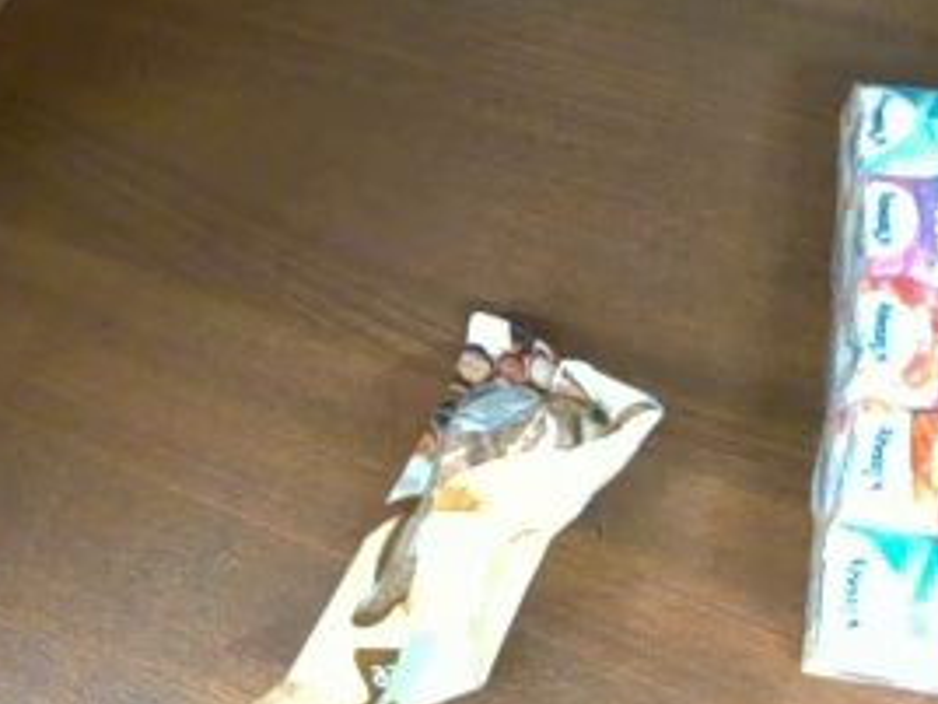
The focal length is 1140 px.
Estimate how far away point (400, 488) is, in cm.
49.5
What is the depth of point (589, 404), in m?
0.479
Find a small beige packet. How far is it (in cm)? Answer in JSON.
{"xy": [540, 425], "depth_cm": 48.0}
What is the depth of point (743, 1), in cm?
63.8
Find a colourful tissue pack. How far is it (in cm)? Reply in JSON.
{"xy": [911, 576], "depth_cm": 43.1}
